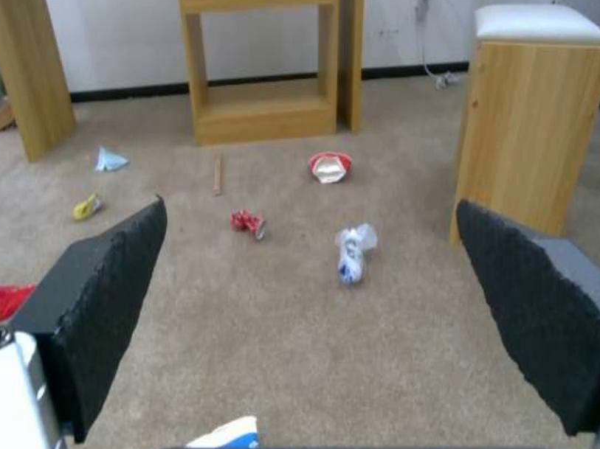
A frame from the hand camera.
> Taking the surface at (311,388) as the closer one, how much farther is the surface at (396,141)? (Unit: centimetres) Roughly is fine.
76 cm.
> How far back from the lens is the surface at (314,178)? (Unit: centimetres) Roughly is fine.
Roughly 122 cm from the viewpoint.
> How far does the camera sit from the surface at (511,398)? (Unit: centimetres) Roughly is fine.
Depth: 65 cm.
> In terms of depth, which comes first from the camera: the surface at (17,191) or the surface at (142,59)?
The nearer one is the surface at (17,191).
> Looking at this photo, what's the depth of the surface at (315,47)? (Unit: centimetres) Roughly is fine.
I'd estimate 194 cm.
